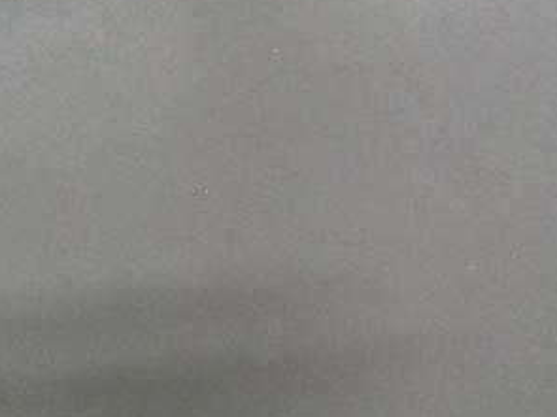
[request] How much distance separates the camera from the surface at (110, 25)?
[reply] Somewhere near 56.4 centimeters.
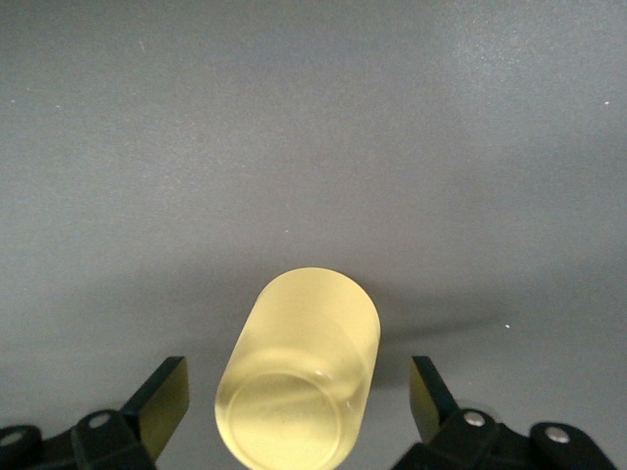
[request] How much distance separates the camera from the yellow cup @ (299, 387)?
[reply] Somewhere near 13.6 centimeters.
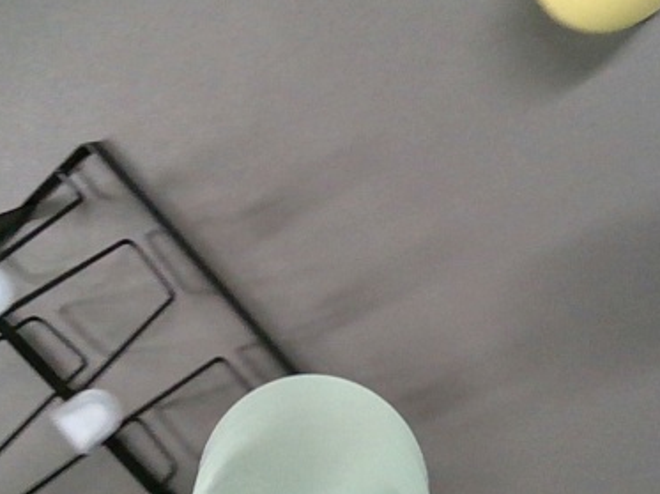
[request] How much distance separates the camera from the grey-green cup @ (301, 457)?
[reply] Somewhere near 15.3 centimeters.
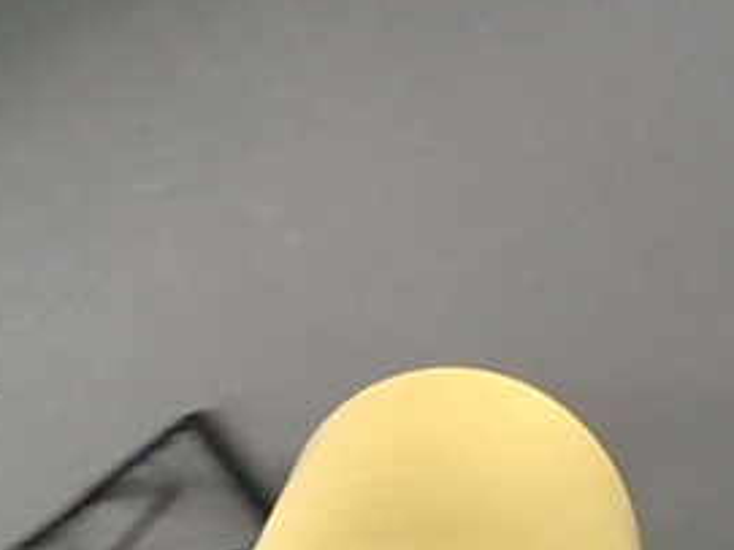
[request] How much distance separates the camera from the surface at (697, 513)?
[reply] Somewhere near 37.3 centimeters.
